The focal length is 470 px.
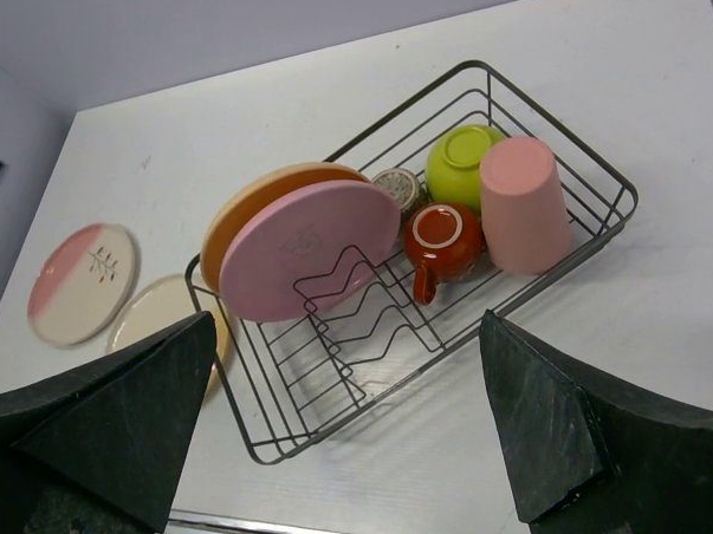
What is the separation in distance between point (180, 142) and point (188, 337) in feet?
2.52

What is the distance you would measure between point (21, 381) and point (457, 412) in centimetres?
66.5

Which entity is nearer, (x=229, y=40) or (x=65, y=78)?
(x=229, y=40)

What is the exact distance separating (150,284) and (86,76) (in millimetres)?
483

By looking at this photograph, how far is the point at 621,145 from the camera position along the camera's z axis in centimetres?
51.8

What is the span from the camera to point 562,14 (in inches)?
24.55

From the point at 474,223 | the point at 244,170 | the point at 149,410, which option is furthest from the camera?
the point at 244,170

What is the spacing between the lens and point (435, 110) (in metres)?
0.63

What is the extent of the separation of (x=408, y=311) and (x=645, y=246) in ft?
0.83

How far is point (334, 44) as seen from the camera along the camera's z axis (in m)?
0.77

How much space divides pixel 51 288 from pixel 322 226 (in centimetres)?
57.6

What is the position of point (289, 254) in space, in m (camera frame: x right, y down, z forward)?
(-0.066, -0.012, 0.457)

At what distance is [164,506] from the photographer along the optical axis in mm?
114

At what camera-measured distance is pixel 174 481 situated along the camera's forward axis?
11.9 centimetres

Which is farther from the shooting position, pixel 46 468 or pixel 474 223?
pixel 474 223

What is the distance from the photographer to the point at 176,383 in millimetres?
120

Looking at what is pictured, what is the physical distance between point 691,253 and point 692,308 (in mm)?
58

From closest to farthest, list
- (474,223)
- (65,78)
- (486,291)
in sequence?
1. (474,223)
2. (486,291)
3. (65,78)

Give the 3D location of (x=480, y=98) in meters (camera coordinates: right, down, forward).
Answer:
(0.165, -0.224, 0.614)

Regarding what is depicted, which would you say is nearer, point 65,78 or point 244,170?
point 244,170

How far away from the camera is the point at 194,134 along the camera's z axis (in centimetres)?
80.3

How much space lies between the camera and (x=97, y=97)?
36.88 inches

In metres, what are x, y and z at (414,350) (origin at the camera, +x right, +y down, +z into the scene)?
(0.063, 0.091, 0.506)
